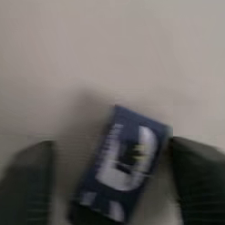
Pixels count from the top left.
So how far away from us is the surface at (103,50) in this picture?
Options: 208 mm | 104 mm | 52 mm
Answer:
104 mm
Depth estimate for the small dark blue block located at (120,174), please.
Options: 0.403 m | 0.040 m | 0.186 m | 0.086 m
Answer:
0.086 m
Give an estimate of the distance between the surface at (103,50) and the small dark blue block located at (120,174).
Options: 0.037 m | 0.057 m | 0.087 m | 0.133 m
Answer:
0.037 m
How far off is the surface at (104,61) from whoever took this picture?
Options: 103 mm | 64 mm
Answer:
103 mm
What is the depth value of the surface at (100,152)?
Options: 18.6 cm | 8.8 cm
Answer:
8.8 cm
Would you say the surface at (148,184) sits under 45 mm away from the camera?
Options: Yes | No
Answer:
No
